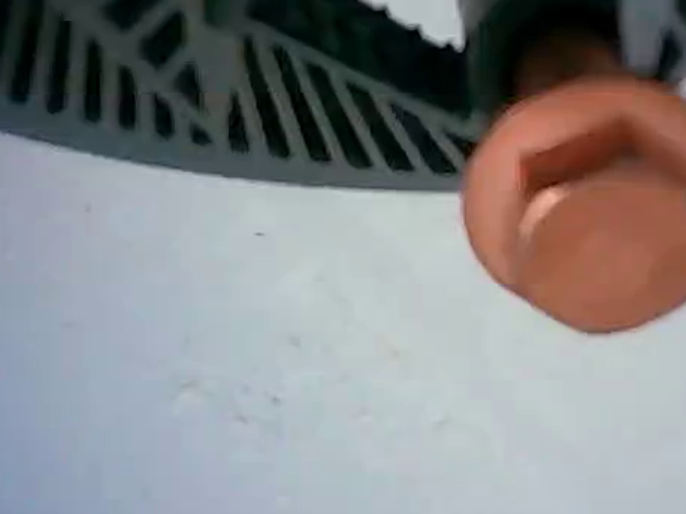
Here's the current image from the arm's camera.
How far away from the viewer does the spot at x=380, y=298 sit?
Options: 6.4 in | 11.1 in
11.1 in
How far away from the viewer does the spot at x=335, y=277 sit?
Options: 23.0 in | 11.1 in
11.1 in
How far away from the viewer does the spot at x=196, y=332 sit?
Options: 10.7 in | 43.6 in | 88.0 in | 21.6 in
10.7 in
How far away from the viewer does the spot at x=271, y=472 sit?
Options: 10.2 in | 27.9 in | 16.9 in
10.2 in
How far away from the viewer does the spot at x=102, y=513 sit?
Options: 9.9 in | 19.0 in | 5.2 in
9.9 in
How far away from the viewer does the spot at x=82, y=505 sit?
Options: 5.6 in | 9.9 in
9.9 in
